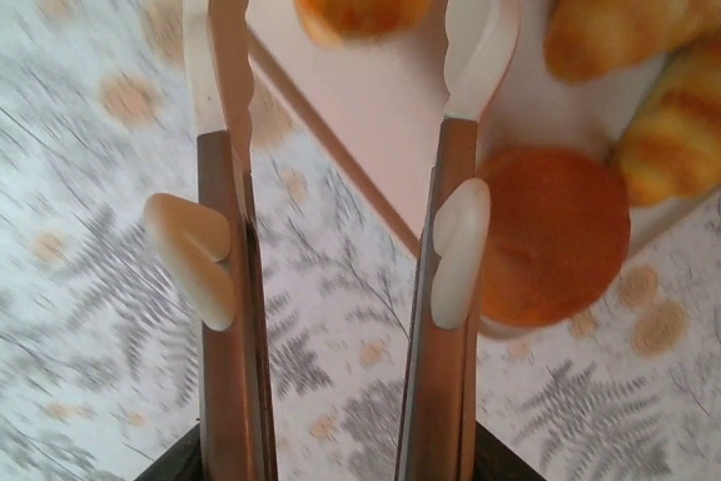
- To push the grey fern-print cloth at <59, 355> off the farther of the photo's left and right edges, which side of it do I poke, left or right?
- left
- If the robot's leftward approach in the camera view was meant to end in line with the golden ridged toy croissant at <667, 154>, which error did it make, overshot or stopped short?
- overshot
- If a robot sorting these two by position mixed up its rule and ordered them right-to-left instead of left-to-right, which comes first, the golden ridged toy croissant or the golden toy pastry at <342, 6>?
- the golden ridged toy croissant
